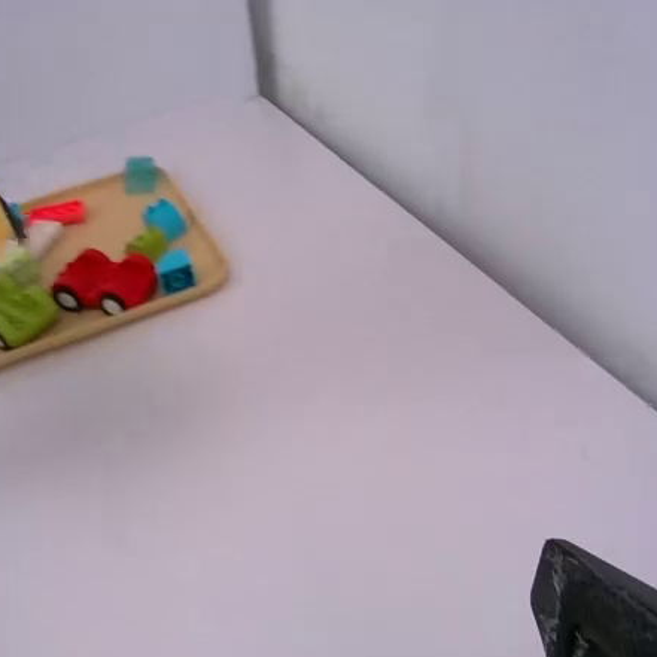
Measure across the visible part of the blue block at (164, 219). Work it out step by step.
Real size: about 4.3 cm
Opposite edges: (150, 205), (181, 236)
Size in the image = sqrt((181 - 150)^2 + (236 - 205)^2) = 44 px
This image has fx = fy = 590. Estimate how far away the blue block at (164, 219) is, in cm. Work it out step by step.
Depth = focal length * real size / size in the image = 590 * 4.3 / 44 = 57.7 cm
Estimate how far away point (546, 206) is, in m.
0.447
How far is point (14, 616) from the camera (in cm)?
34.6
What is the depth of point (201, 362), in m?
0.475
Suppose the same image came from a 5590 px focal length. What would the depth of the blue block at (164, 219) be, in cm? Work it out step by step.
Depth = focal length * real size / size in the image = 5590 * 4.3 / 44 = 546.3 cm
